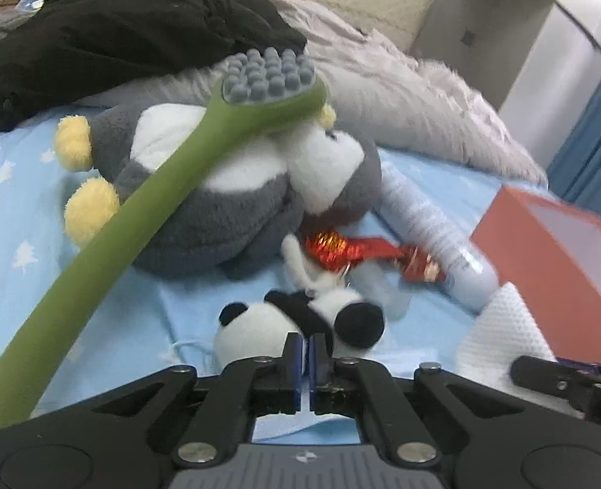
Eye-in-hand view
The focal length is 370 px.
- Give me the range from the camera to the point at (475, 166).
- 70.6 cm
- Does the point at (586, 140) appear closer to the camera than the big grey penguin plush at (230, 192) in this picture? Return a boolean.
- false
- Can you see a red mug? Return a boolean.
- false
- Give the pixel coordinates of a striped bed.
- striped bed not found
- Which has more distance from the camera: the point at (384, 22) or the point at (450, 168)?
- the point at (384, 22)
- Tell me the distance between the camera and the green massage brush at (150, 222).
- 21.5 cm
